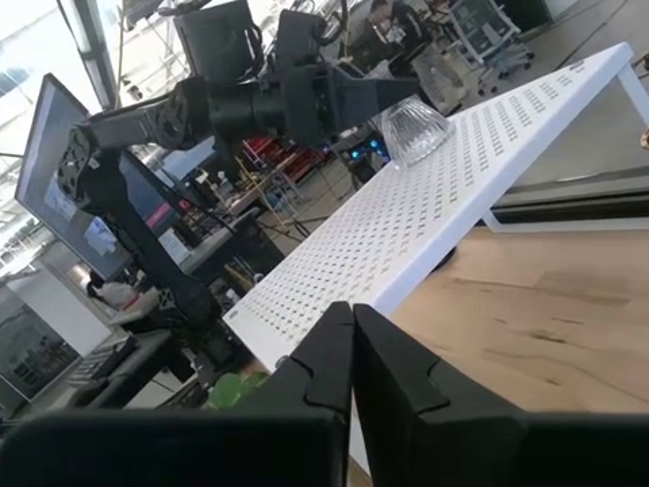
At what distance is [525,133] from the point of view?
0.288 meters

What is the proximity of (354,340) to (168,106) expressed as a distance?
17.53 inches

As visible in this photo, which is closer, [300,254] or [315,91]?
[315,91]

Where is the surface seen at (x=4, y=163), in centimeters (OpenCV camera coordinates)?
(-280.5, -70.6, 373.0)

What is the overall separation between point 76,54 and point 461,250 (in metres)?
3.567

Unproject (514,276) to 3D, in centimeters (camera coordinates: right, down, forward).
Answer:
(18.9, 3.3, 44.2)

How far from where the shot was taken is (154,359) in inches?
41.69

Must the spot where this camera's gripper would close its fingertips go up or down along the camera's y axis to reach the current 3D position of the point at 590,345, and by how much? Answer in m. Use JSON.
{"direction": "down", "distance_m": 0.054}

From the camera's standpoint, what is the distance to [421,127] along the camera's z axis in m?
0.398

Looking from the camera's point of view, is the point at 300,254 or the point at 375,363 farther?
the point at 300,254

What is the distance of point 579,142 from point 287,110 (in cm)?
274.0

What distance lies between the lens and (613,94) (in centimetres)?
283.1

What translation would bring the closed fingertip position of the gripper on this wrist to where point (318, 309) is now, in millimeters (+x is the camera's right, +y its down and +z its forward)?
(-11, 22, 168)

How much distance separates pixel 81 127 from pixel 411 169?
1.467 feet

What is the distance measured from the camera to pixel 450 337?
1.411 feet

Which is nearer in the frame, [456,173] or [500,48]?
[456,173]

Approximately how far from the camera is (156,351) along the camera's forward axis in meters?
1.064

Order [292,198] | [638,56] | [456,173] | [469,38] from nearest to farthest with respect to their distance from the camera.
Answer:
[456,173]
[638,56]
[469,38]
[292,198]

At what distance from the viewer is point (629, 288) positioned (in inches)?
13.28

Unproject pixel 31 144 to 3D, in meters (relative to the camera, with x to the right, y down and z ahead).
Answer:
(-0.777, -0.264, 1.133)

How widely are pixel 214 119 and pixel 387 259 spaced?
26.5 centimetres

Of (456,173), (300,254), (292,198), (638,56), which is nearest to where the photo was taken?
(456,173)

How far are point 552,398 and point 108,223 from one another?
616 mm

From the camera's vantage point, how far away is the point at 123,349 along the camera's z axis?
115.6 centimetres

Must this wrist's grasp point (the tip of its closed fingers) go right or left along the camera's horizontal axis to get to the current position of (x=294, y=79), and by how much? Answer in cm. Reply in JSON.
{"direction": "left", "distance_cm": 3.2}

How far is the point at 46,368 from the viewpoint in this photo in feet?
12.741

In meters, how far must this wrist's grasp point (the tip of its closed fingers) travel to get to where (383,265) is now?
0.160
